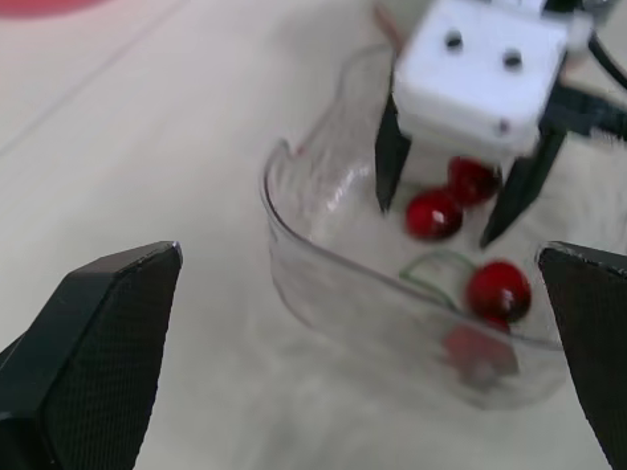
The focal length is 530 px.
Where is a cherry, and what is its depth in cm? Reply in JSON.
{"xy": [434, 213], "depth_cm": 26.7}
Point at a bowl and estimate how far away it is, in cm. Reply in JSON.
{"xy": [318, 193], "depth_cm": 29.9}
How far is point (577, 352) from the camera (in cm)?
8.7
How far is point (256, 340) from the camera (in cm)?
24.2
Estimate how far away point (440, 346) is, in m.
0.242
